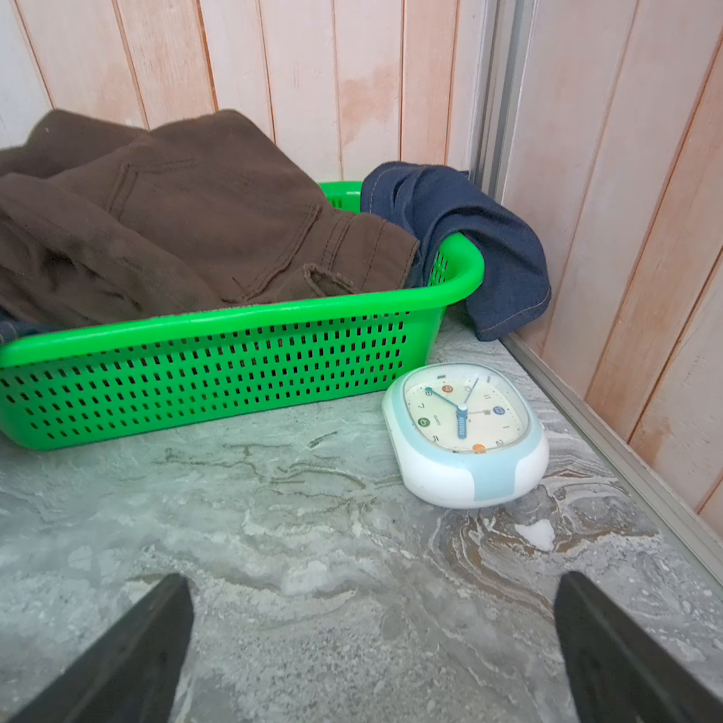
- Which side border of the image, left or right, has less space between it and the green basket at (220, 375)?
a: left
b: right
- a
- Measured horizontally, which side edge of the photo is a longer distance from the trousers at (168, 210): right or left?
a: right
b: left
- a
- Imagine arms parked at each side of the frame. Which arm, left or right, would need to stretch more to reach the trousers at (168, 210)?
a: left
b: right
- b
